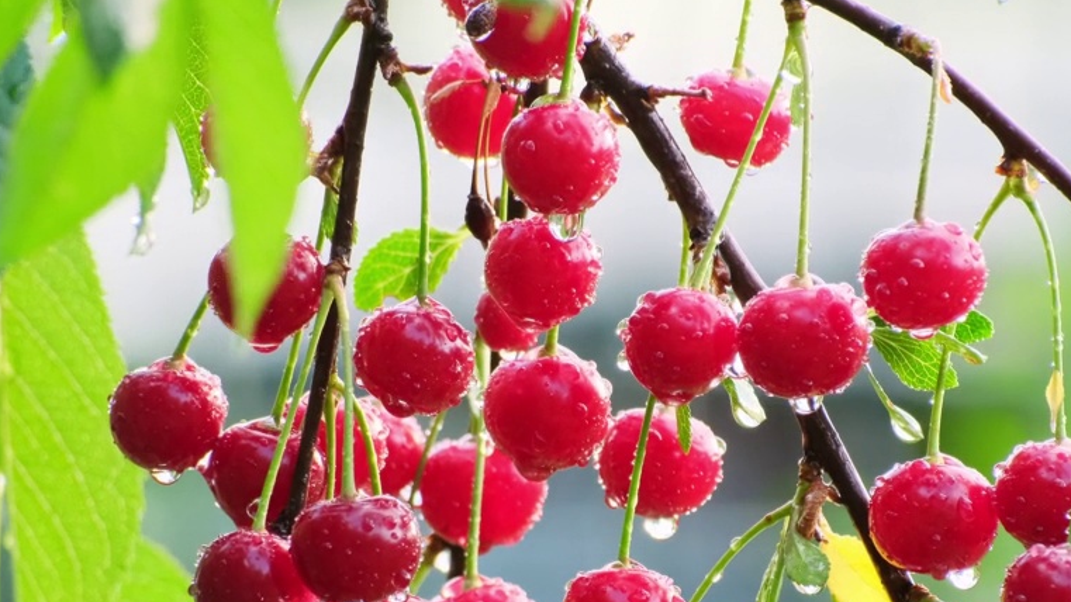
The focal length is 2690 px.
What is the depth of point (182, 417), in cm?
38.3
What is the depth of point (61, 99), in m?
0.24
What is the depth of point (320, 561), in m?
0.35
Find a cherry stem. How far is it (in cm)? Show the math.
Position in the image: (635, 483)
Endpoints: (621, 563), (652, 397)
Size in pixels = √((652 − 621)² + (563 − 397)²) = 169 px
Physical size ≈ 2.5 cm
Depth = focal length × physical size / size in pixels = 2690 × 2.5 / 169 = 39.8 cm
